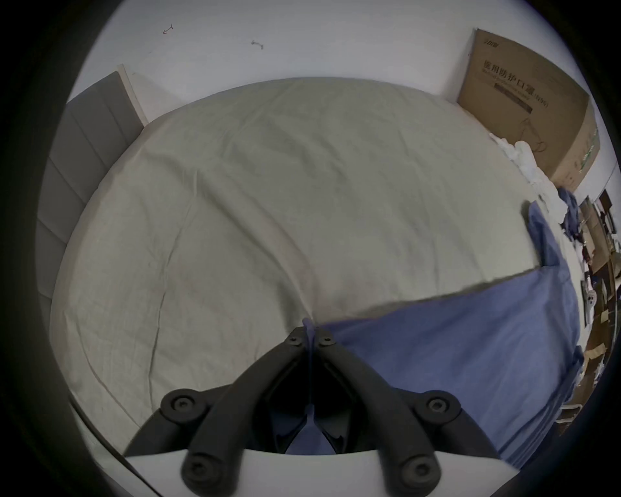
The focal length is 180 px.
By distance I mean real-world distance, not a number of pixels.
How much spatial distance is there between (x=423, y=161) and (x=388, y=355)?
0.834 ft

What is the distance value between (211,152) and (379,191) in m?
0.252

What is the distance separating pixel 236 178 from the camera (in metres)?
0.198

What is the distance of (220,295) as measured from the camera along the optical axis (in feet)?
0.447

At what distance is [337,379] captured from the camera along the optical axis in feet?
0.198

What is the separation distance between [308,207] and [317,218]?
1.5cm

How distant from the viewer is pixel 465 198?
18.5cm

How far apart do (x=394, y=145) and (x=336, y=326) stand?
0.862 feet

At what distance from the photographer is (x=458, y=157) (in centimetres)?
23.3

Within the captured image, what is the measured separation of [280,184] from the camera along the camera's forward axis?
0.189 m

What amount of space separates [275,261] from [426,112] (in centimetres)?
53.5

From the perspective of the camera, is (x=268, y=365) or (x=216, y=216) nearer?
(x=268, y=365)

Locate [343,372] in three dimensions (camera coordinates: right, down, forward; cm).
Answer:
(1.3, 4.8, 6.0)

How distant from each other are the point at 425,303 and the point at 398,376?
2.46 inches

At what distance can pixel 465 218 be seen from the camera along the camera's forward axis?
16.9cm

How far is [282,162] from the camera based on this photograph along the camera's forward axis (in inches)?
8.18

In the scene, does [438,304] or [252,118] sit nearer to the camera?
[438,304]

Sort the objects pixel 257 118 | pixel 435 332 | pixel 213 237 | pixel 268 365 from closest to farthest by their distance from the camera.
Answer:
1. pixel 268 365
2. pixel 435 332
3. pixel 213 237
4. pixel 257 118

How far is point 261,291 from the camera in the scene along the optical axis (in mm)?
138

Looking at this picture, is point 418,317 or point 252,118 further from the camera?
point 252,118

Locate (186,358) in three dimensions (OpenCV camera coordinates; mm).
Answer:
(-103, 90, 111)

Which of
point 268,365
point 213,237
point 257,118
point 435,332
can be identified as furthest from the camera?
point 257,118

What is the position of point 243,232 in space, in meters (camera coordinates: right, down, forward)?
(-0.062, -0.016, 0.163)
